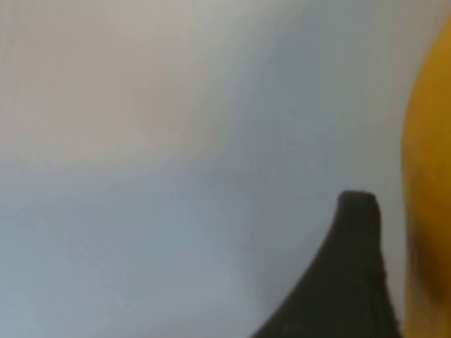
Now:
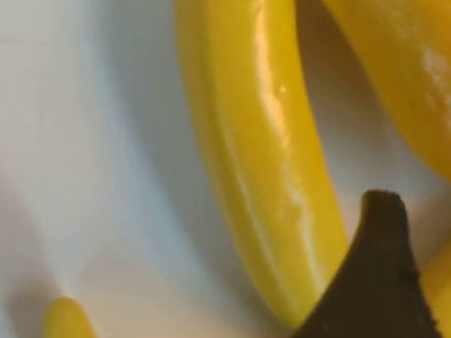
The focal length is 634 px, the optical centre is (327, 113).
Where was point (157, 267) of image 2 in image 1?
out of view
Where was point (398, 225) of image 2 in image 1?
on the gripper
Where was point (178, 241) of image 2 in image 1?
out of view
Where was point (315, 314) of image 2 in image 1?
on the gripper
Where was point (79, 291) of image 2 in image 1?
out of view
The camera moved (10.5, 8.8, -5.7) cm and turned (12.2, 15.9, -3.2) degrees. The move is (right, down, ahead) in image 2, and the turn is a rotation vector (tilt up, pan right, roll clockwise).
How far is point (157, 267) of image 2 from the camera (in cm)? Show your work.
Same point in image 1: out of view, so can't triangulate
Depth ≈ 21.8 cm
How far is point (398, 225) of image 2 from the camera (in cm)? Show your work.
Same point in image 1: it moves with the camera, so can't triangulate
Depth ≈ 9.8 cm
